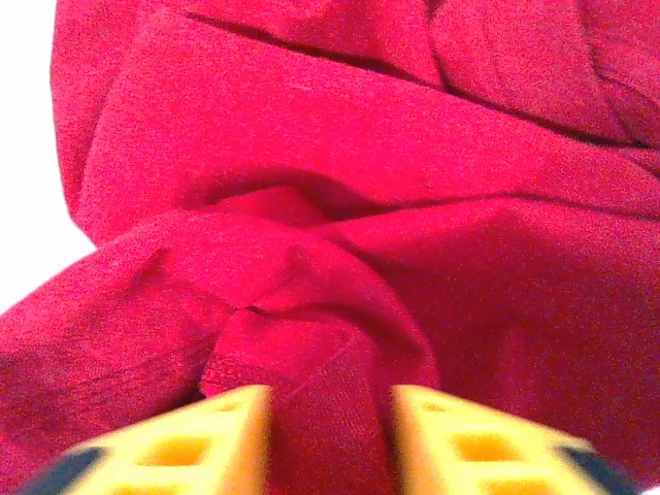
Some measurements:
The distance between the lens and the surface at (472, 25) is 105 mm.
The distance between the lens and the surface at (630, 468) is 102 mm.
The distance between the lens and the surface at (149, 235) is 99 mm.
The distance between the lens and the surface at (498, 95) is 104 mm.
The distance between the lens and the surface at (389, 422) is 93 mm.
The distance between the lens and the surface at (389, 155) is 111 mm.
